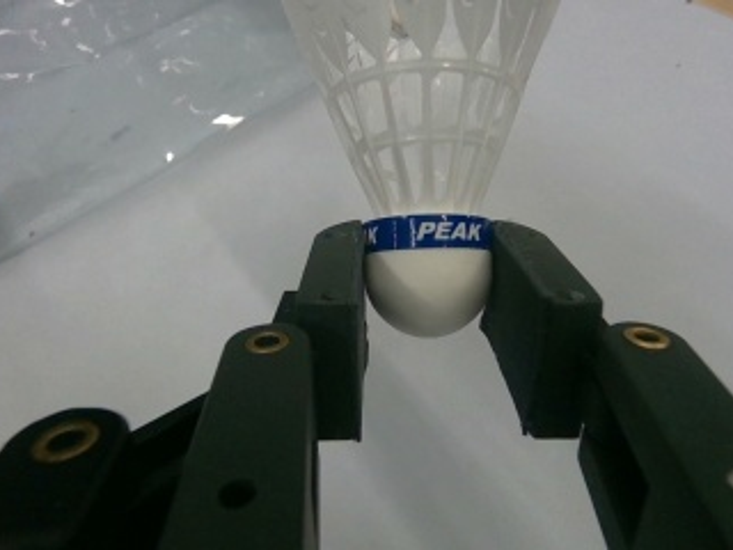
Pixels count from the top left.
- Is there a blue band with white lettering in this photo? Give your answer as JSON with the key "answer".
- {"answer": "yes"}
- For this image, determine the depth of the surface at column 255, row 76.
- About 26.4 cm from the camera.
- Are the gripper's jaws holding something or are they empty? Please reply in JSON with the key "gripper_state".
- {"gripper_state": "holding something"}
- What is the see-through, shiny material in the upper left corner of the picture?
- Clear plastic sheet
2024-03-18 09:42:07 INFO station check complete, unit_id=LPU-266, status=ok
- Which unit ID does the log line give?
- LPU-266
